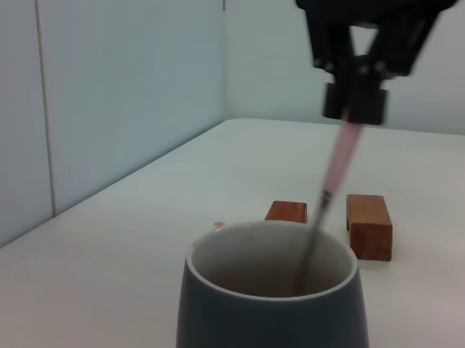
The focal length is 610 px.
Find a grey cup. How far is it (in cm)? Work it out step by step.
Position in the image: (236, 311)
Opposite edges: (181, 288), (360, 288)
Size in pixels = 360 - 181 = 179 px
Physical size ≈ 7.7 cm
Distance from the camera = focal length × physical size / size in pixels = 610 × 7.7 / 179 = 26.2 cm
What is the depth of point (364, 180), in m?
0.622
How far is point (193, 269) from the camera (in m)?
0.273
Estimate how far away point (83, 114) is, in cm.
59.0
